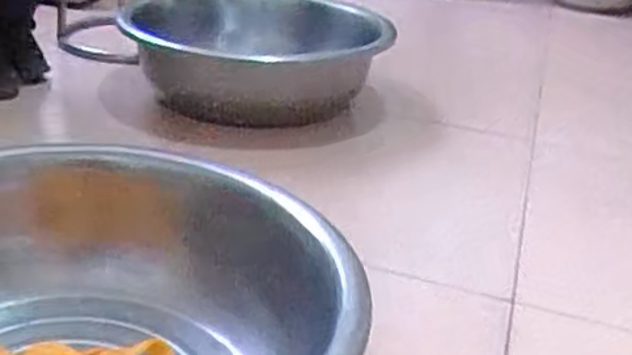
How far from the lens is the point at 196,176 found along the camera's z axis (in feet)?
2.889

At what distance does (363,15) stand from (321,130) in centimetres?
33.2

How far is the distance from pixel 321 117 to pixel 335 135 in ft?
0.206

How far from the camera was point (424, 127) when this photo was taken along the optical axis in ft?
4.815

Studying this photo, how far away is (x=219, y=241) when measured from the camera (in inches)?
34.58

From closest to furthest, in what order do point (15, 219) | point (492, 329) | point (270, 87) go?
point (15, 219), point (492, 329), point (270, 87)

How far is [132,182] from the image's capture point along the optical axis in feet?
2.937

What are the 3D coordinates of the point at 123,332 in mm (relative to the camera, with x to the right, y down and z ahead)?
(-218, 175, 874)

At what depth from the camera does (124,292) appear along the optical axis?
0.883m

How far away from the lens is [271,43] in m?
1.664

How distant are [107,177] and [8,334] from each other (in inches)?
8.08

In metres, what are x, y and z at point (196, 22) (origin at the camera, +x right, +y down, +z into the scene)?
(-0.252, -0.327, 1.636)

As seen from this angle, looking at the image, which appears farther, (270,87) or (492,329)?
(270,87)

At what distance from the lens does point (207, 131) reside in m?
1.443

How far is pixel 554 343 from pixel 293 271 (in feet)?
1.178

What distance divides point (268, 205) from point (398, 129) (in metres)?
0.673

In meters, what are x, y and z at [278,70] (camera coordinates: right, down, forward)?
(-0.065, -0.181, 1.318)

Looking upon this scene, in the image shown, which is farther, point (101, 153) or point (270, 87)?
point (270, 87)

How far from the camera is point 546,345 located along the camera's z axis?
97.1 cm

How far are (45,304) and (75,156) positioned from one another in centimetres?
17.1

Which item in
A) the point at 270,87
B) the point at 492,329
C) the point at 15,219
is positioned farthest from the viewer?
the point at 270,87

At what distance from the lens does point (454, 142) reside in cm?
144.4

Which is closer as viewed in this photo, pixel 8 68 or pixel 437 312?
pixel 437 312
